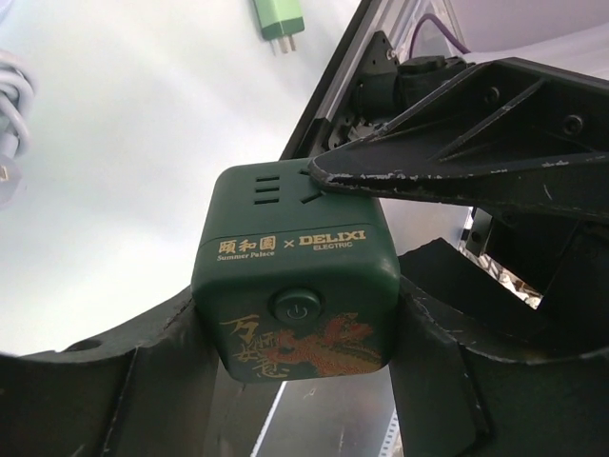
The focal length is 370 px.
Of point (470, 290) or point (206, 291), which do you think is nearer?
point (206, 291)

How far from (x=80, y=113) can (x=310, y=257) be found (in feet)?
0.86

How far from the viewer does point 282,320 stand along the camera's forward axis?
10.7cm

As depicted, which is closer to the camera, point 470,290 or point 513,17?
point 470,290

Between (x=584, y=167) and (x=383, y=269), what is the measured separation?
0.06 meters

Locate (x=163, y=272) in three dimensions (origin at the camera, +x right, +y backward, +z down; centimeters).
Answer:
(-13.2, -33.9, 3.8)

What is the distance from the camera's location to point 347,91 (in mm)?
487

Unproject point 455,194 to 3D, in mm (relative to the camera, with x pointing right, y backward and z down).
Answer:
(43, -109, -11)

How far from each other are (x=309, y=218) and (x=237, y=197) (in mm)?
28

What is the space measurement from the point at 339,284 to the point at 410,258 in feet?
0.29

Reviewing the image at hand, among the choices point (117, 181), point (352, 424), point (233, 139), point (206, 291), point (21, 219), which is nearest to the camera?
point (206, 291)

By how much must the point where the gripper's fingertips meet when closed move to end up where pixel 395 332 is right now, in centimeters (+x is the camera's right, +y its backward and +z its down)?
(3.0, 3.1, 1.5)

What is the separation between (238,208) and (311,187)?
25mm

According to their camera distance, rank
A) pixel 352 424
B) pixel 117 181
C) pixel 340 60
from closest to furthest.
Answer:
1. pixel 117 181
2. pixel 340 60
3. pixel 352 424

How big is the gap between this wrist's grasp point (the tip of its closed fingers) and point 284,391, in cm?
37.6

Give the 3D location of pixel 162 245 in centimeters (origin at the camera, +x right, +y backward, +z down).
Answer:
(-13.1, -33.5, 1.2)

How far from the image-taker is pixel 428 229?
2.318 ft

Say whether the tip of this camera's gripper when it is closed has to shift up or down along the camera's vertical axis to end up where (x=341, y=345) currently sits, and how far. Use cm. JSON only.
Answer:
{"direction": "down", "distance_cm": 1.8}

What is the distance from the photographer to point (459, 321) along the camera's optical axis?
89 mm

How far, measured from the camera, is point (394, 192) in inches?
4.46

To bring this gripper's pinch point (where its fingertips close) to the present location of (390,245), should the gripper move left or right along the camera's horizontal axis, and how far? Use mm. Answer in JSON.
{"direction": "right", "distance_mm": 25}

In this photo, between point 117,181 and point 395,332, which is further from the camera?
point 117,181

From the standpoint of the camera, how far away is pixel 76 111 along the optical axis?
0.894 feet

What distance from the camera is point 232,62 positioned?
0.36 m

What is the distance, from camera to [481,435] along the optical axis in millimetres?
66

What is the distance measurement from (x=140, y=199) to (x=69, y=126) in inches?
2.93

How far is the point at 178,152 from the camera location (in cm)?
33.4
